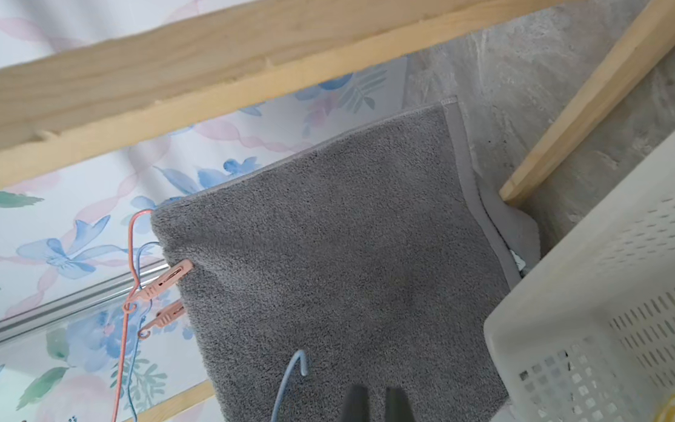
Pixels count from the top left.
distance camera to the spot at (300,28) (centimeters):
11.0
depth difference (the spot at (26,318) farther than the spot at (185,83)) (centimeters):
78.4
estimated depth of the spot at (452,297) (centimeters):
48.5
